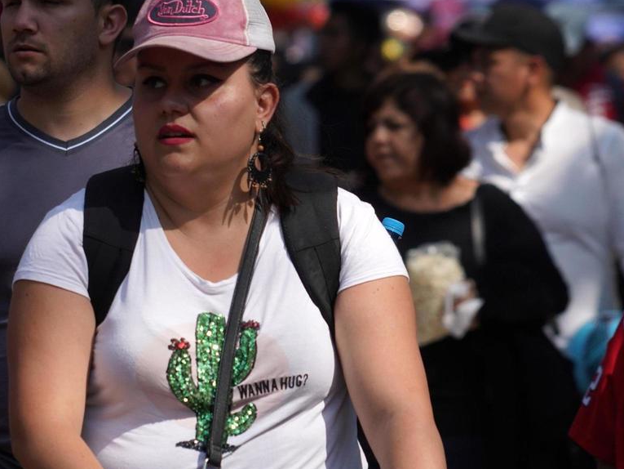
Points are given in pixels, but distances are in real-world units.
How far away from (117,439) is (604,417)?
2492 mm

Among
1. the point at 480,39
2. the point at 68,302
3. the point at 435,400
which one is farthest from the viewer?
the point at 480,39

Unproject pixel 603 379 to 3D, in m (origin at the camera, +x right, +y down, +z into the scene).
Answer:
(0.75, 0.37, 8.61)

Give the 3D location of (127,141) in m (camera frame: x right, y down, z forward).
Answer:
(-0.45, -0.23, 8.19)

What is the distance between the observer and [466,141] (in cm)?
1196

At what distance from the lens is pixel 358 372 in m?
6.39

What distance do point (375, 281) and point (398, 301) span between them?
0.19 ft

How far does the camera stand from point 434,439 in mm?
6298

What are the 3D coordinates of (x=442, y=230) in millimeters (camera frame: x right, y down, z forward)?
(457, -13, 11667)

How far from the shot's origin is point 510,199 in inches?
465

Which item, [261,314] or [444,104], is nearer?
[261,314]

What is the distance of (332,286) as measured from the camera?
6503 millimetres

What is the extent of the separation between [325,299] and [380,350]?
0.17 metres

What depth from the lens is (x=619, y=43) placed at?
48226mm

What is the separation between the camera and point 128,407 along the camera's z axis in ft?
20.8

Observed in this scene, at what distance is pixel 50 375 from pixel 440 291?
5.19 metres

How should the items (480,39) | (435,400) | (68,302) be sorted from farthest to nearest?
(480,39), (435,400), (68,302)

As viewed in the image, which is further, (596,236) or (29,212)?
(596,236)

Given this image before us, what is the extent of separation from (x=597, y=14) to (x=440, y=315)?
189ft

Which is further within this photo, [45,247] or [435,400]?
[435,400]

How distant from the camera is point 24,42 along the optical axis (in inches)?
316

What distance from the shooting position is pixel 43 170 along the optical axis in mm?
7949

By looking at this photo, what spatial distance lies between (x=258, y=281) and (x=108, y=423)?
0.40 metres
